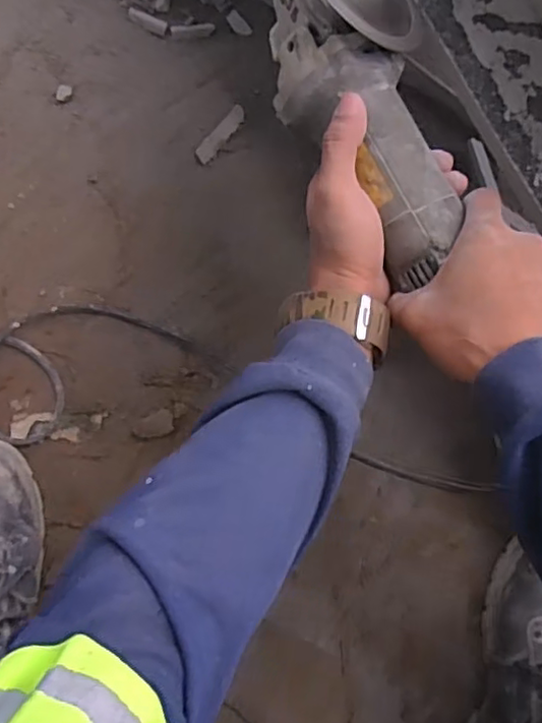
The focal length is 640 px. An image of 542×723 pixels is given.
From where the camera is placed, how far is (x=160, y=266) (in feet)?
2.06

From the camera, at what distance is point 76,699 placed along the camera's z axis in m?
0.24

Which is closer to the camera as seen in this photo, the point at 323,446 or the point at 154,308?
the point at 323,446

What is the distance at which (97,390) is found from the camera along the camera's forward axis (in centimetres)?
62.2

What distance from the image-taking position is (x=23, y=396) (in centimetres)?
60.9

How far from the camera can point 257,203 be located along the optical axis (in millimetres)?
641

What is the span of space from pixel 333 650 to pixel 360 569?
7.7 cm

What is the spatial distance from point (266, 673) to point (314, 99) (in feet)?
1.66

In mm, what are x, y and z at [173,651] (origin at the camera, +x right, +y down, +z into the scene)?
(-42, 125, 286)

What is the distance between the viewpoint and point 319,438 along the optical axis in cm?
34.2

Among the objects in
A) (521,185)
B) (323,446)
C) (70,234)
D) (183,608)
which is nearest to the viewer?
(183,608)

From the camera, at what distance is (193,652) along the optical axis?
11.40 inches

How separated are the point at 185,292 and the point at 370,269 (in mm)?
297

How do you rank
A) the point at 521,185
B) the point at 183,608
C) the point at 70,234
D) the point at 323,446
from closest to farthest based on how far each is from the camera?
the point at 183,608 → the point at 323,446 → the point at 521,185 → the point at 70,234

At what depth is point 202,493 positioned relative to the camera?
0.31 metres

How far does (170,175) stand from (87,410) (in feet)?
0.79

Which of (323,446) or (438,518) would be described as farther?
(438,518)

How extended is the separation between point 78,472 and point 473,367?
0.42 m

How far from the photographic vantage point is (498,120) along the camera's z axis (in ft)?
1.31

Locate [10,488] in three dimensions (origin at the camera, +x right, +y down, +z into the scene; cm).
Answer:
(-21.6, 10.5, 54.9)

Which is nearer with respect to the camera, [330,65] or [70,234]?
[330,65]

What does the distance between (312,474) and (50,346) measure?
363 millimetres

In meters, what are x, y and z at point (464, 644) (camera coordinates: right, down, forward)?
(0.188, 0.274, 0.628)
